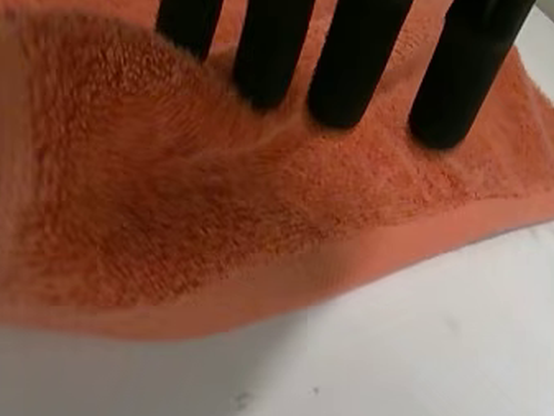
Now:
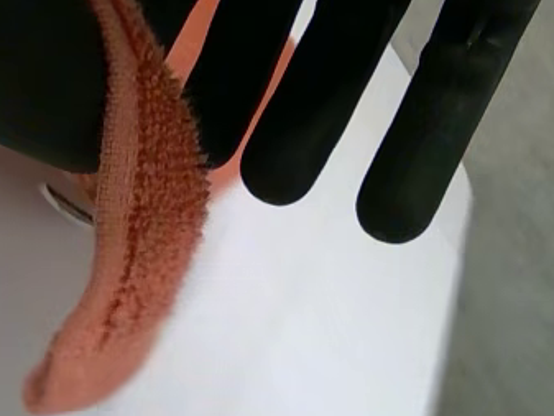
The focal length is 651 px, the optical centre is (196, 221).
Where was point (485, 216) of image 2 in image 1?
out of view
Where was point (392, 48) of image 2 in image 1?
out of view
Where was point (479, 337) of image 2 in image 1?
out of view
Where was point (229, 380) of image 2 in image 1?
out of view
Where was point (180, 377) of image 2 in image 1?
out of view
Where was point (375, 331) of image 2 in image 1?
out of view
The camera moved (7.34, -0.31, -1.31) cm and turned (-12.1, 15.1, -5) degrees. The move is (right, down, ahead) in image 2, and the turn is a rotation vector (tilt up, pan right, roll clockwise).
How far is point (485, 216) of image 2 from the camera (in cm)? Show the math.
In image 1: out of view, so can't triangulate
Depth by eye ≈ 69.9 cm
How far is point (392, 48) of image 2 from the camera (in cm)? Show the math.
In image 1: out of view, so can't triangulate
Depth by eye ≈ 65.2 cm
